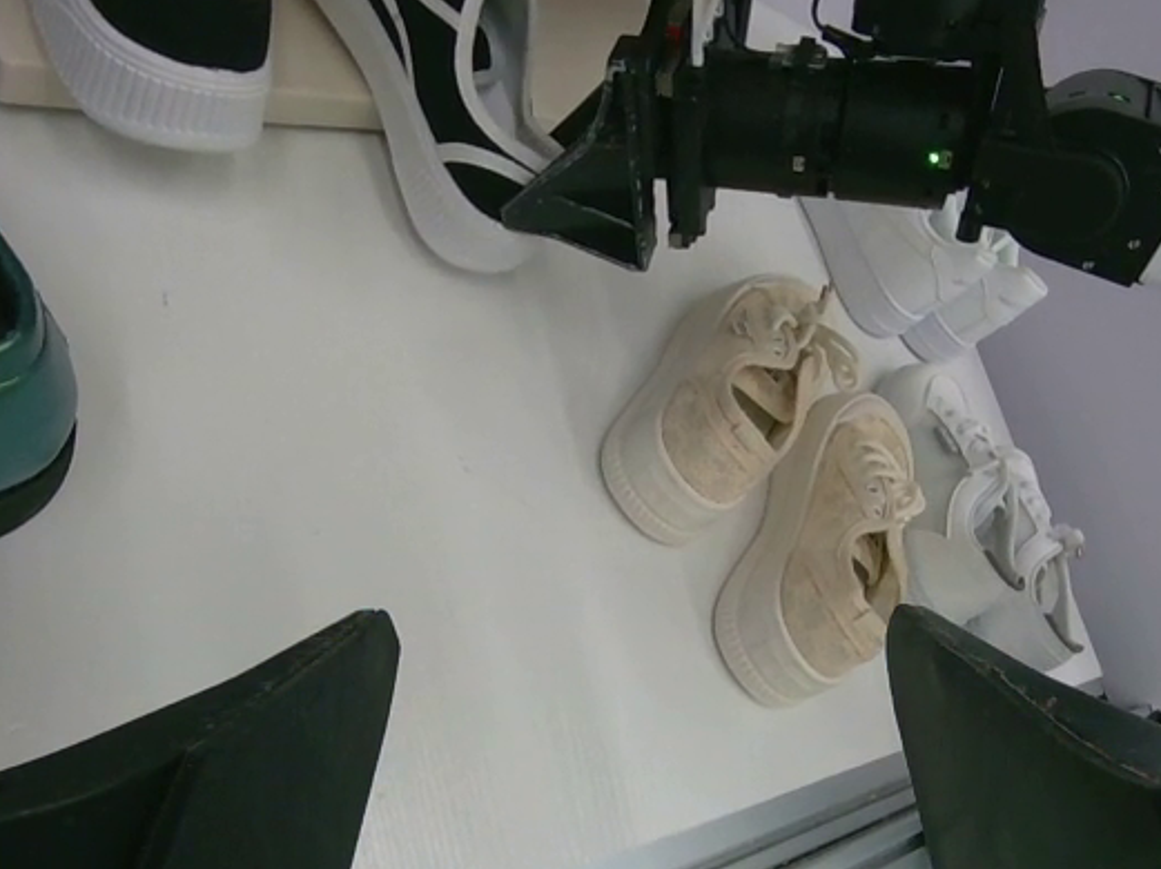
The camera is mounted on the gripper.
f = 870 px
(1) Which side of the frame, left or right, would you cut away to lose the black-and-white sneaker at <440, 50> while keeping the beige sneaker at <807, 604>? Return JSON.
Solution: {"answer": "left"}
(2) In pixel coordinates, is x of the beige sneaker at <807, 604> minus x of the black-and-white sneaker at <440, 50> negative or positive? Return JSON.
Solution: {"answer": "positive"}
